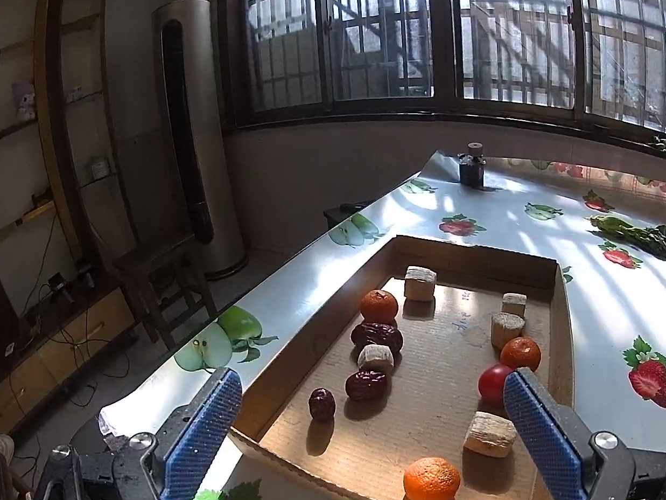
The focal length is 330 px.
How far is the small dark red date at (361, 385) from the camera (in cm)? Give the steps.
Physical span ~ 3.1 cm
Opposite edges: (345, 385), (387, 385)
Span in pixels = 387 - 345 = 42 px
Depth = focal length * physical span / span in pixels = 330 * 3.1 / 42 = 24.4 cm
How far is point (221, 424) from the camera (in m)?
0.087
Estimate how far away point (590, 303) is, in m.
0.320
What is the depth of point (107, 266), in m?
1.360
